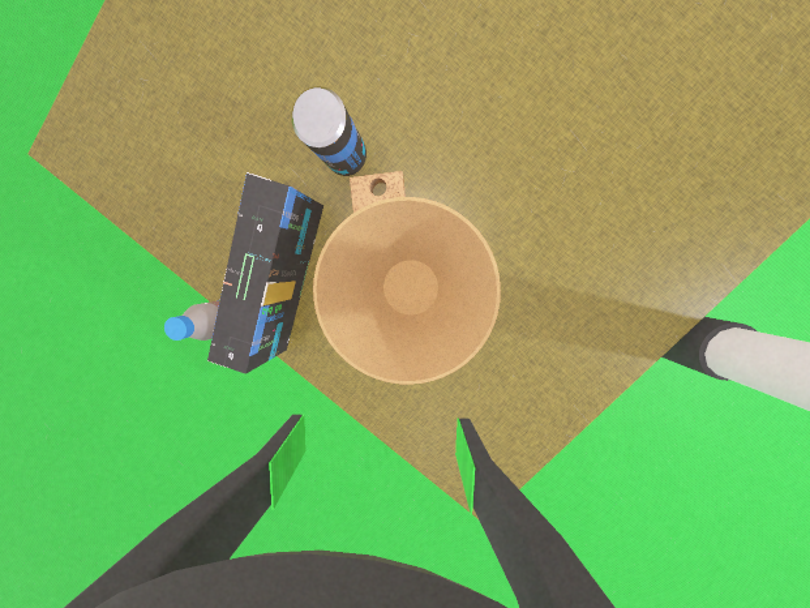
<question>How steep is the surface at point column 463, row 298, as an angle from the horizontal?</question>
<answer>60 deg.</answer>
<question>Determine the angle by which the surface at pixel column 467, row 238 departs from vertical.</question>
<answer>27 deg.</answer>
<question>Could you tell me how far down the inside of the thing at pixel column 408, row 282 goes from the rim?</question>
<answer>11.9 cm.</answer>
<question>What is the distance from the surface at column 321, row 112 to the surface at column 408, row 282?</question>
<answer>25.2 cm.</answer>
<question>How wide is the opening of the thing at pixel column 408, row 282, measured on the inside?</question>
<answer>22.4 cm.</answer>
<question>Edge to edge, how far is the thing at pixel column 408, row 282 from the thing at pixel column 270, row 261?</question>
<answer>5.8 cm.</answer>
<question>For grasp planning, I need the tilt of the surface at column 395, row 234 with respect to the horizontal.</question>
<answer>60 deg.</answer>
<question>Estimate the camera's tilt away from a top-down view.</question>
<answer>9 deg.</answer>
